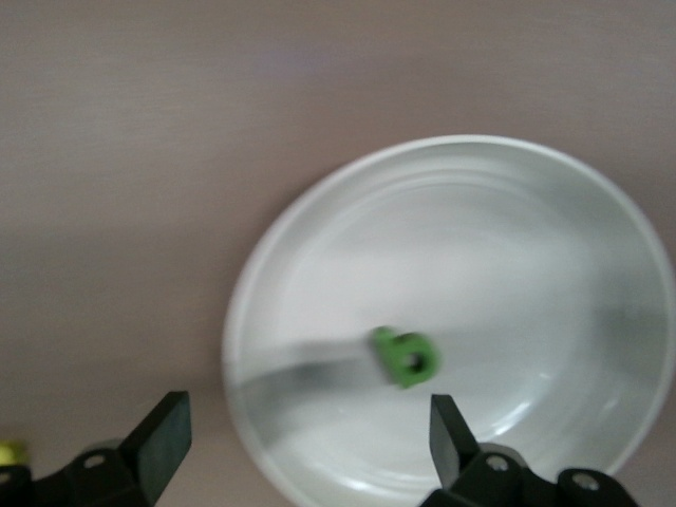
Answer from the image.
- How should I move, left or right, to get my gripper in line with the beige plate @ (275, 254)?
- left
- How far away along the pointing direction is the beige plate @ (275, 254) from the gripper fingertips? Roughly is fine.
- 21 mm
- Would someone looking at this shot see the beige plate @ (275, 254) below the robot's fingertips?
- no
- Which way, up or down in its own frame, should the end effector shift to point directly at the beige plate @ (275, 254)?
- up
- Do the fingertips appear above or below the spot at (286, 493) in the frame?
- above
